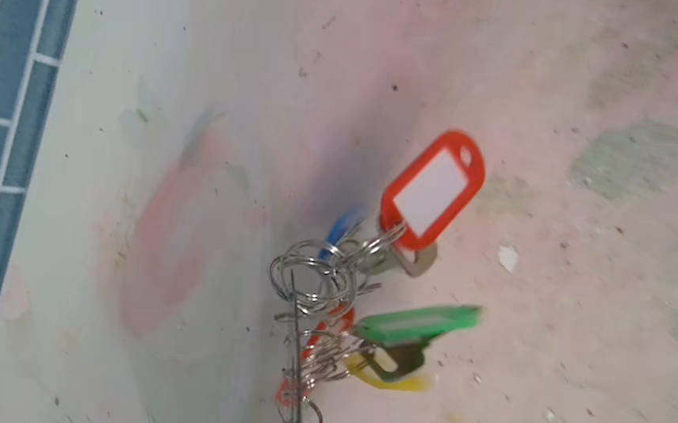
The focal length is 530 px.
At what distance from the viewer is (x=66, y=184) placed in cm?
45.4

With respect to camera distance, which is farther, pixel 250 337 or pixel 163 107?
pixel 163 107

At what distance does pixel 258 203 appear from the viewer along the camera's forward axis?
351mm

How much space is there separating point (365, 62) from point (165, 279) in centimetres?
20.7

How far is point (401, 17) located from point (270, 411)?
237 mm

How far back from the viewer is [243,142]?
0.36 metres

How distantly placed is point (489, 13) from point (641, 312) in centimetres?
15.2

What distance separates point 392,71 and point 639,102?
12.1cm

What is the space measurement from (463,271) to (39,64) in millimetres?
415

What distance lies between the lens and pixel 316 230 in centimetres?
32.9

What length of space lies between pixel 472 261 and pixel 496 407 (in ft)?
0.23

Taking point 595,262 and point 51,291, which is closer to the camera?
point 595,262

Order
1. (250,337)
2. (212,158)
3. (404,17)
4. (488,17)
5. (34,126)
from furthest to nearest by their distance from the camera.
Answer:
(34,126), (212,158), (250,337), (404,17), (488,17)

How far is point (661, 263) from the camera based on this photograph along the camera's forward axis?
0.24 meters

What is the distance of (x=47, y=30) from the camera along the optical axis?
46.6 cm

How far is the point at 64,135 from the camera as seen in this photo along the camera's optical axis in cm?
45.8

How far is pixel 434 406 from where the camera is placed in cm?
28.7

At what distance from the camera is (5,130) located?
0.47 m

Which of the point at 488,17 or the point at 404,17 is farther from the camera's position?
the point at 404,17

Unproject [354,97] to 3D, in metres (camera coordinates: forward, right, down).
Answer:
(0.321, 0.007, -0.060)

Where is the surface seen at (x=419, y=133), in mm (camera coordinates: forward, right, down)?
(300, 42, -37)

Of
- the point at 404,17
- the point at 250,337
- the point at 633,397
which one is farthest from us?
the point at 250,337

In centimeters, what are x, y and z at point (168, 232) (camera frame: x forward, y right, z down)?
(39.1, -13.0, 1.7)
